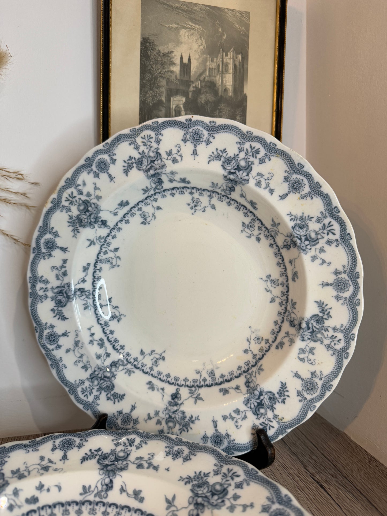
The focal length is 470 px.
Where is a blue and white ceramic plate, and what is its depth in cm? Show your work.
Position in the image: (196, 282)
Edge pixels: (55, 194), (338, 374)
Size in pixels = √((338 - 55)² + (374 - 194)²) = 335 px
Physical size ≈ 25.8 cm
Depth = focal length × physical size / size in pixels = 470 × 25.8 / 335 = 36.2 cm
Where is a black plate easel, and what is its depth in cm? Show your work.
Position in the image: (250, 457)
Edge pixels: (95, 423), (274, 454)
Size in pixels = √((274 - 95)² + (454 - 423)²) = 182 px
Physical size ≈ 13.2 cm
Depth = focal length × physical size / size in pixels = 470 × 13.2 / 182 = 34.1 cm
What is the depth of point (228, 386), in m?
0.36
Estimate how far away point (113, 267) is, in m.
0.38
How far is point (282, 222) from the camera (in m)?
0.35
